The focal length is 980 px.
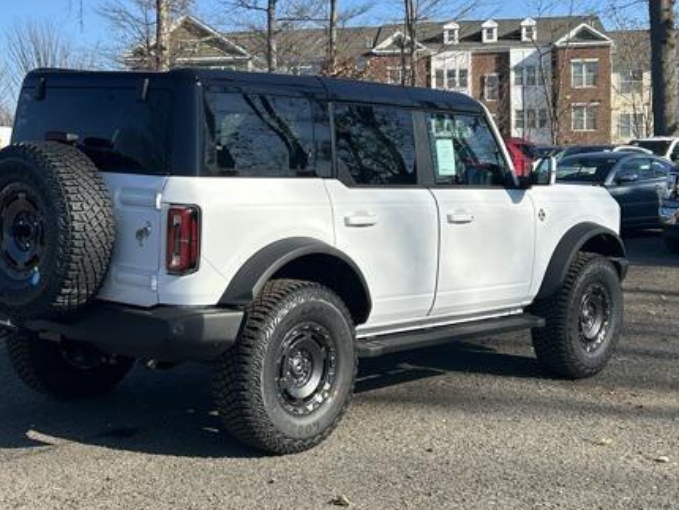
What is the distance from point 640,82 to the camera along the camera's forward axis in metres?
59.1

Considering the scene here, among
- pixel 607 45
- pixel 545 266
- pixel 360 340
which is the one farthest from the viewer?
pixel 607 45

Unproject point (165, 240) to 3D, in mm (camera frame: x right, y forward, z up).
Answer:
(-834, 4691, 68)

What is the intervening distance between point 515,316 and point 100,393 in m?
2.76

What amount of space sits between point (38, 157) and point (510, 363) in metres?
3.97

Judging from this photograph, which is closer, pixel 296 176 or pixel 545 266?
pixel 296 176

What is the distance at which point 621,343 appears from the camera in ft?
26.5

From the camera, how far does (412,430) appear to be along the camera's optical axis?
560 centimetres

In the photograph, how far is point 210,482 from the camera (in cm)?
472

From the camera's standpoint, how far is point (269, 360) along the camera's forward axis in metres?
4.91

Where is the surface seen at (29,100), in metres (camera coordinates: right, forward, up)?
(-1.77, 5.56, 0.88)

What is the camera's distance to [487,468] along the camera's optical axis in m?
4.93

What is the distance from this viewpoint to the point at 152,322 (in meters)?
4.68

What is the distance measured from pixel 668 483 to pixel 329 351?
180 cm

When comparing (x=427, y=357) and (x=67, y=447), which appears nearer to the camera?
(x=67, y=447)

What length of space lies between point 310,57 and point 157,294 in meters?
27.9

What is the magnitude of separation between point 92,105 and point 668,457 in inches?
139

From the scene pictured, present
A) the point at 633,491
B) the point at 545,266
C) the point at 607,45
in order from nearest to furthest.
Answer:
the point at 633,491, the point at 545,266, the point at 607,45

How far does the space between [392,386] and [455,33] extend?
63639mm

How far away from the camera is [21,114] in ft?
18.4

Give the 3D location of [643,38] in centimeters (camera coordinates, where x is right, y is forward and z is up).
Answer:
(1697, 5487, 1208)

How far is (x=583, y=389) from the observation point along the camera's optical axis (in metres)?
6.65
